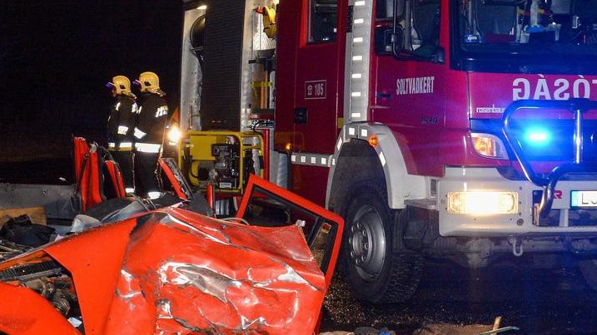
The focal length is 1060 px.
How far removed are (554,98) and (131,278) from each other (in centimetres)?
446

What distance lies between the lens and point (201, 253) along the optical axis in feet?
14.7

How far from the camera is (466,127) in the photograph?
25.3 ft

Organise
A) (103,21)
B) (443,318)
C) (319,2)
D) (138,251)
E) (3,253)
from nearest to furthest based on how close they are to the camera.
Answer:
(138,251) < (3,253) < (443,318) < (319,2) < (103,21)

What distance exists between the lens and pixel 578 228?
7.87 meters

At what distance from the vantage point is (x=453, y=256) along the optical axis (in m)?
8.27

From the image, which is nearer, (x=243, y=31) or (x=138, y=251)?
(x=138, y=251)

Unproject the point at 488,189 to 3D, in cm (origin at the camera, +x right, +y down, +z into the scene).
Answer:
(132, 16, 769)

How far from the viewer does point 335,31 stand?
9.61 metres

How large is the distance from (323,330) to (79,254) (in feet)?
11.3

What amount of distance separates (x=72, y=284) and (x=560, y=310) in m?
5.07

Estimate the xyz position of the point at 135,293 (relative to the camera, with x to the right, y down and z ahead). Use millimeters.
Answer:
(-659, 513, 4263)

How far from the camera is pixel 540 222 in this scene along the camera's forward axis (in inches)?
305

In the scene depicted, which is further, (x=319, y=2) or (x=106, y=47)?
(x=106, y=47)

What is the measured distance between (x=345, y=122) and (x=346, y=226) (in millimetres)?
893

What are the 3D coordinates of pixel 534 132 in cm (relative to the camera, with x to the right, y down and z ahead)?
(166, -25, 779)

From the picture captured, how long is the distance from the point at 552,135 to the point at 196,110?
21.5 ft

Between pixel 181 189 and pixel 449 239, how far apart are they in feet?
8.65

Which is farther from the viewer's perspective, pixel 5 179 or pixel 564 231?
pixel 5 179

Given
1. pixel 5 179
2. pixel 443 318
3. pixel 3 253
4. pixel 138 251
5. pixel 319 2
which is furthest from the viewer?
pixel 5 179

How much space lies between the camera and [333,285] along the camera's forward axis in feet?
31.5

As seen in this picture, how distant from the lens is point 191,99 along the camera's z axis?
13646 mm

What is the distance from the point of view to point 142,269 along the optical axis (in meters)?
4.32
